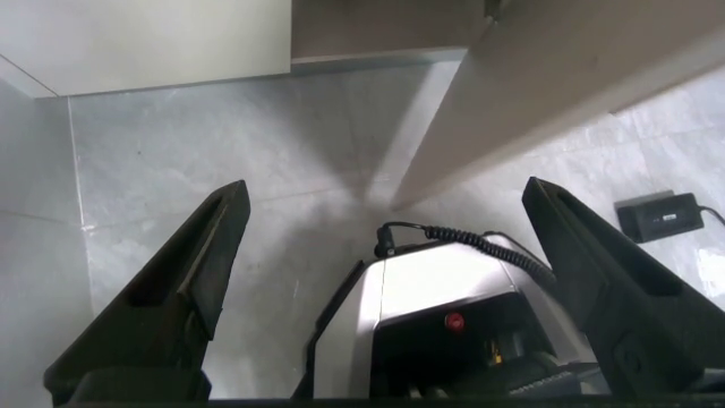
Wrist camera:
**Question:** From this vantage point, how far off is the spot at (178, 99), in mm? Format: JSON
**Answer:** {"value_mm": 716}

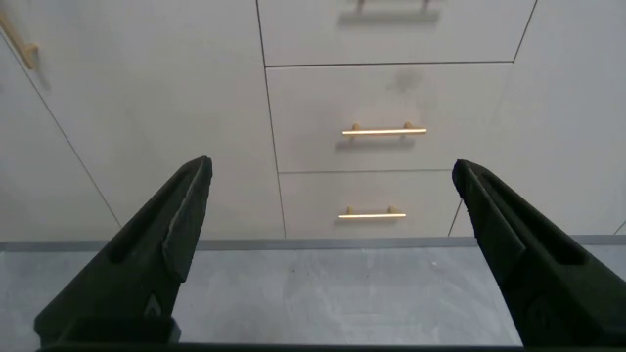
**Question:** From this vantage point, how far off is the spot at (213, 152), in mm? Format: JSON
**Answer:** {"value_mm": 640}

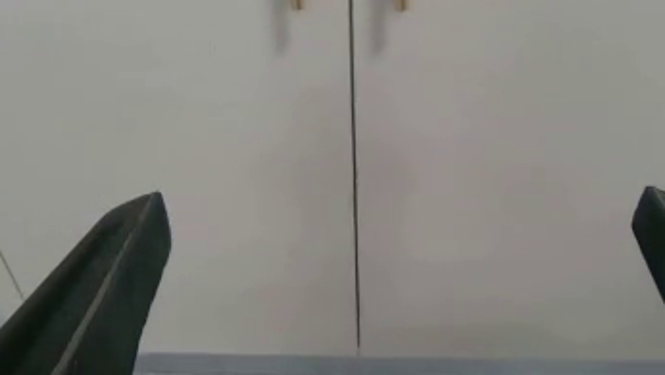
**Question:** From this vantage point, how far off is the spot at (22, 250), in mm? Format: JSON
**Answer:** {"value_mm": 694}

